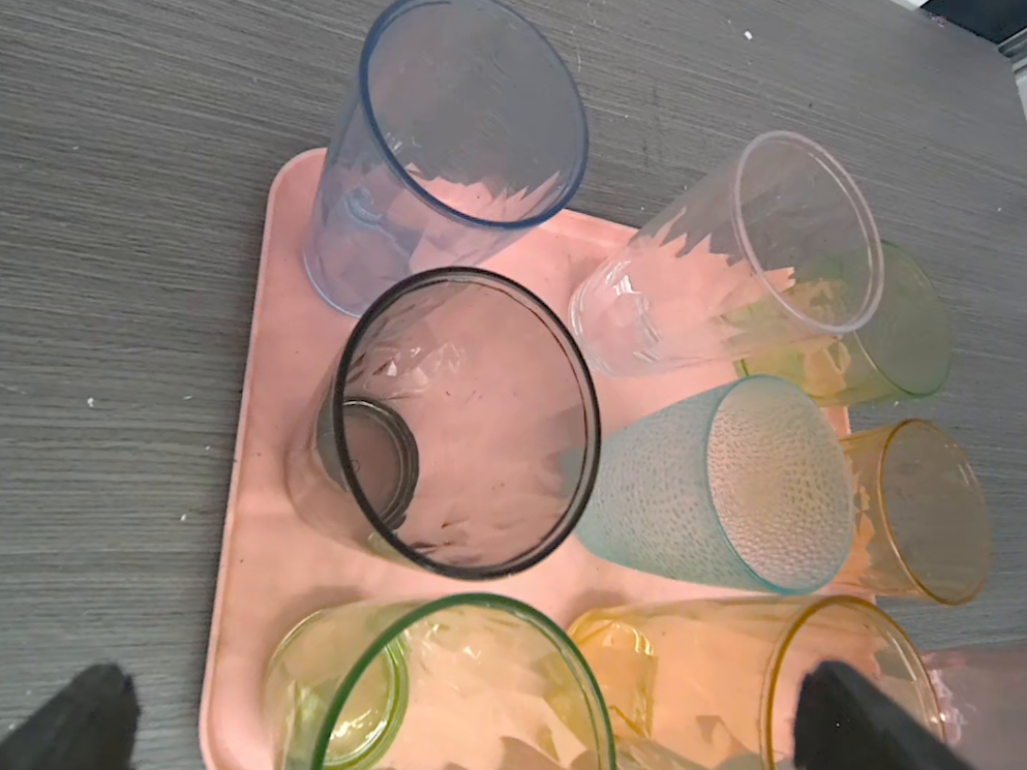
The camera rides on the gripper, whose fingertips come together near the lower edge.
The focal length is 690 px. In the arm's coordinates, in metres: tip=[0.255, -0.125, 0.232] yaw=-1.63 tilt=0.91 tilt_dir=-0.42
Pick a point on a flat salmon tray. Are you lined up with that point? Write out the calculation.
Flat salmon tray: pixel (262, 536)
Spot straight below the gripper: (228, 636)
Error right in the picture ≈ 0.009 m
Error up in the picture ≈ 0.037 m
Picture right, in the arm's axes = (cos(yaw), sin(yaw)) = (cos(-1.63), sin(-1.63)) = (-0.059, -0.998)
Picture up, in the arm's axes = (-sin(yaw), cos(yaw)) = (0.998, -0.059)
Move = error right · picture right + error up · picture up = 0.009 · (-0.059, -0.998) + 0.037 · (0.998, -0.059) = (0.036, -0.011) m
New position = tip + move = (0.255, -0.125) + (0.036, -0.011) = (0.291, -0.136) m
Length of the move = √(0.036² + (-0.011)²) = 0.038 m
Lined up (within 0.02 m)? 0.038 ≥ 0.02, so no
